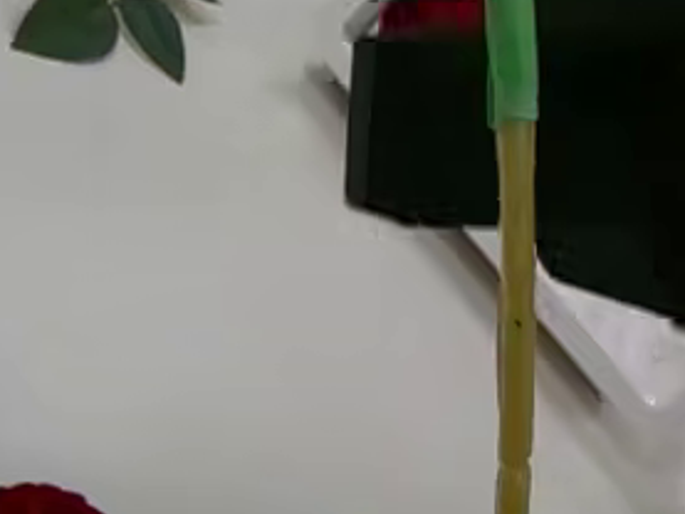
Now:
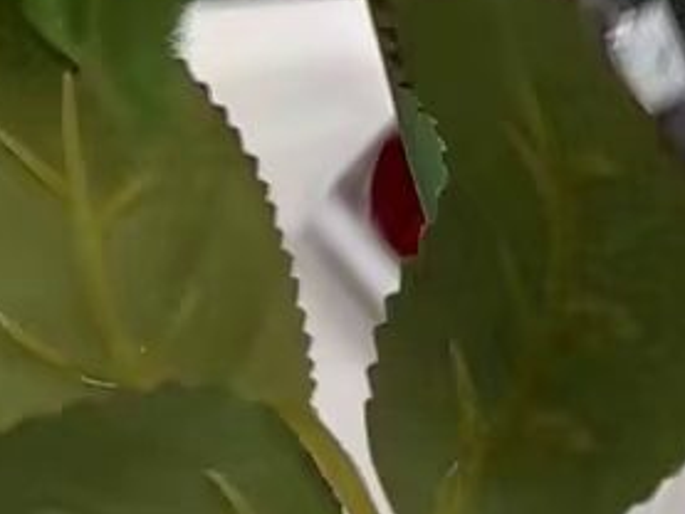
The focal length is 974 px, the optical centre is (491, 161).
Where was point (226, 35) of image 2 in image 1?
out of view
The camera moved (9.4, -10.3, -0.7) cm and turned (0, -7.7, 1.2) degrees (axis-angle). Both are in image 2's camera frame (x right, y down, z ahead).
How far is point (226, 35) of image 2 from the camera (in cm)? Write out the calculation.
Match in image 1: out of view, so can't triangulate
Depth ≈ 75.5 cm
